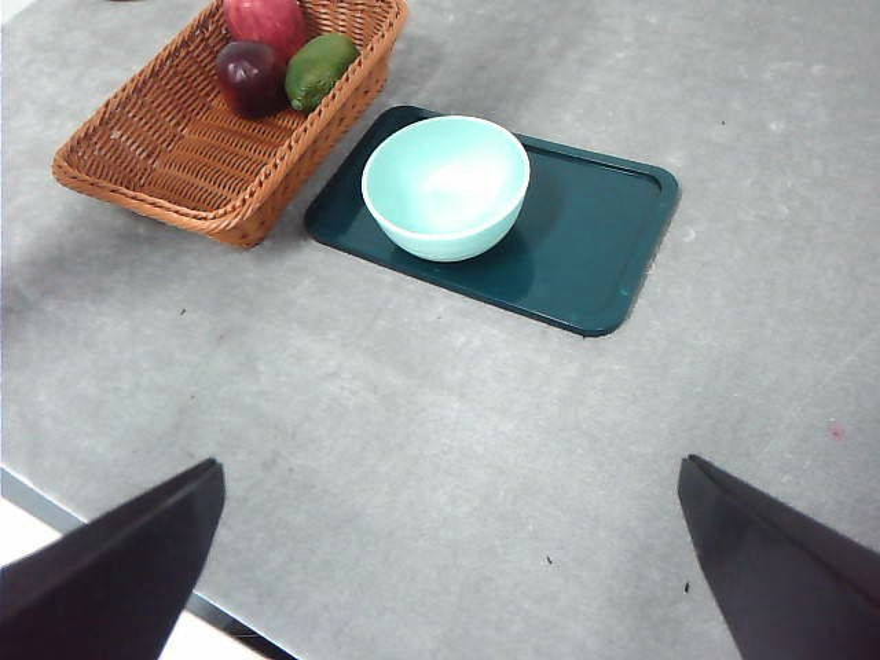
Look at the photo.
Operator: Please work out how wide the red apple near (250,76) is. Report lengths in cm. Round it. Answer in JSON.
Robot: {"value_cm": 5}
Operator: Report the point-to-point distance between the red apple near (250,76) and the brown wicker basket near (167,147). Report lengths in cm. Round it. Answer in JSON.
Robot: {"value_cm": 11}
